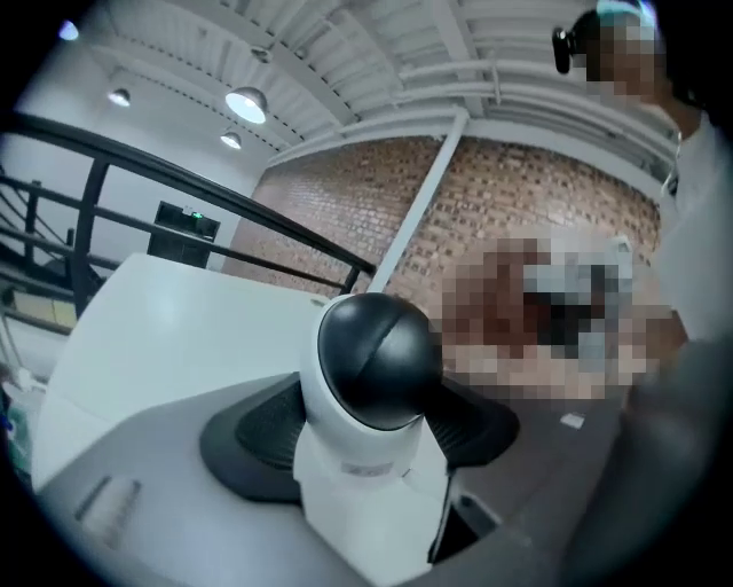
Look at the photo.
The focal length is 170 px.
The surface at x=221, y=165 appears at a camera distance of 335.0 centimetres.
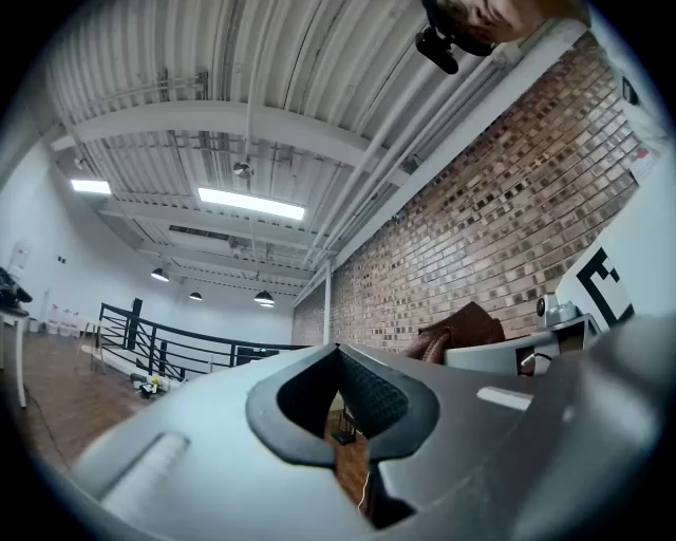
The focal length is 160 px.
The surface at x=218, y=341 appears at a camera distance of 200.9 centimetres.
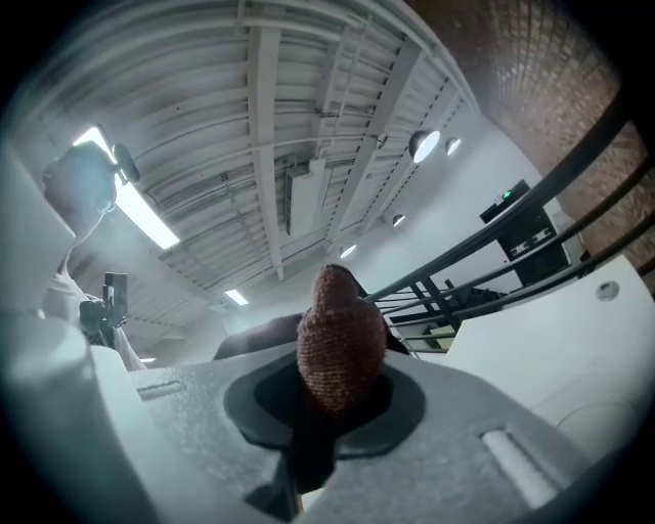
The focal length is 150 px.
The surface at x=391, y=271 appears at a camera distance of 596.9 centimetres.
